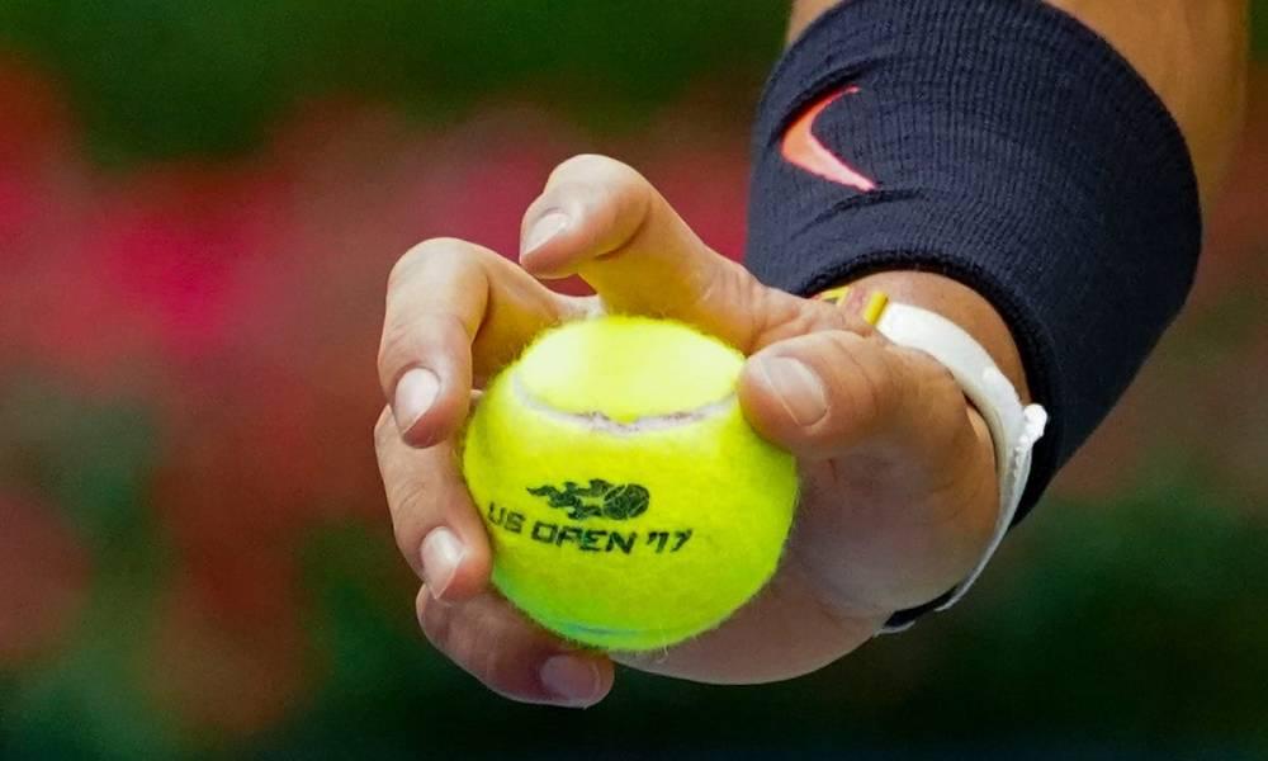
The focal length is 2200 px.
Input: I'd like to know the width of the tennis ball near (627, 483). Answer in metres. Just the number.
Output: 0.067
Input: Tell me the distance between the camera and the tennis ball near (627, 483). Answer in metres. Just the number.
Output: 0.428
